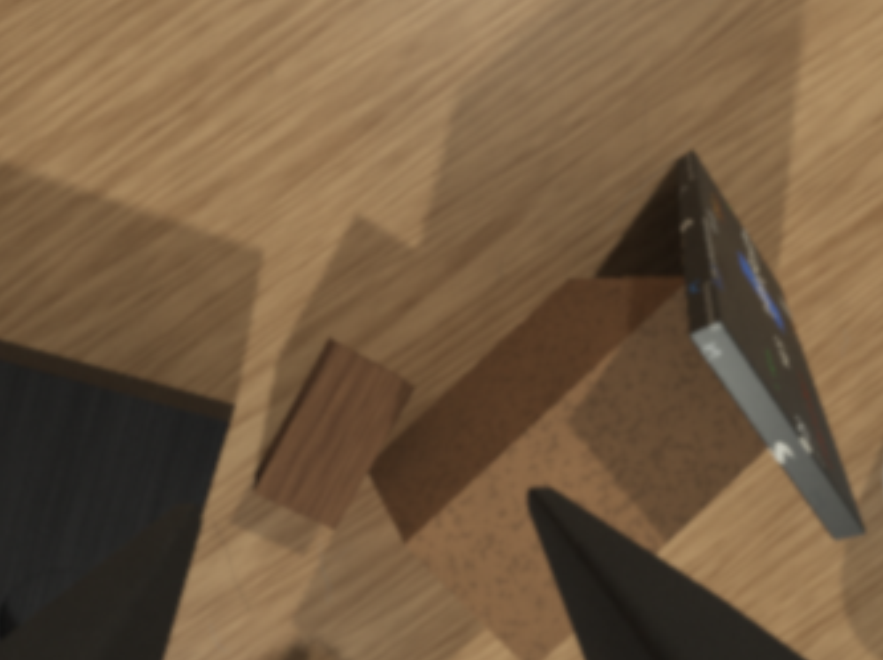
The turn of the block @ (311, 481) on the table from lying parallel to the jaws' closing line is 58°.
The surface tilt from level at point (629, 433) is 0°.
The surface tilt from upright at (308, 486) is 90°.
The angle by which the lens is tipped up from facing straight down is 17°.
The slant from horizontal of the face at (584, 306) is 90°.
